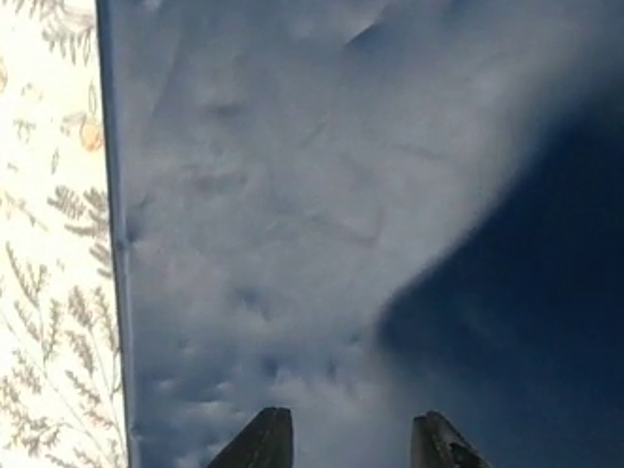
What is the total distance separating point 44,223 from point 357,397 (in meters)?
0.16

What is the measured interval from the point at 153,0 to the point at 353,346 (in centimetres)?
7.9

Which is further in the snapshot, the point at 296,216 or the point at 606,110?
the point at 296,216

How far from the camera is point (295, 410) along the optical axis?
17.8cm

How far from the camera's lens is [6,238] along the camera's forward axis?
29.7 cm

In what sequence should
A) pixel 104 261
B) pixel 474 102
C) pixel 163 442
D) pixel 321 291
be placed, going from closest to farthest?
pixel 474 102 < pixel 321 291 < pixel 163 442 < pixel 104 261

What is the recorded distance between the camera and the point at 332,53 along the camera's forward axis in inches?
6.15

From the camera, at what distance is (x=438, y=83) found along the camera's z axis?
0.493 feet

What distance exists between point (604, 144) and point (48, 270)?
0.21 m

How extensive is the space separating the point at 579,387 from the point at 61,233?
0.19m

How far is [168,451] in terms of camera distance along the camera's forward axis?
193 mm

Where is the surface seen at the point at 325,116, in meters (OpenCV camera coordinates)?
(0.003, -0.022, 0.160)

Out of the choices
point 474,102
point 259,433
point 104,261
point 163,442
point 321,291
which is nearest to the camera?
point 259,433

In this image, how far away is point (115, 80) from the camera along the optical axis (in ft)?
0.57

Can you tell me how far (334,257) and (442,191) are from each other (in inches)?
1.03

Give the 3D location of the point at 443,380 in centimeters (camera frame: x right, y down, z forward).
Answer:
(2.7, 3.0, 16.3)

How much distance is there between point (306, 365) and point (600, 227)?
0.221ft

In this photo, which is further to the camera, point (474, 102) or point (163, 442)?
point (163, 442)

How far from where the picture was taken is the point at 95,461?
304mm

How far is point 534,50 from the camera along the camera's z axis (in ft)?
0.47

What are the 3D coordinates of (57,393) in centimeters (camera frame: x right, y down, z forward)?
(-9.5, 6.0, 30.4)

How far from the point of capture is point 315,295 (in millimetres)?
170

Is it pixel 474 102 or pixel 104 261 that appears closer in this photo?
pixel 474 102
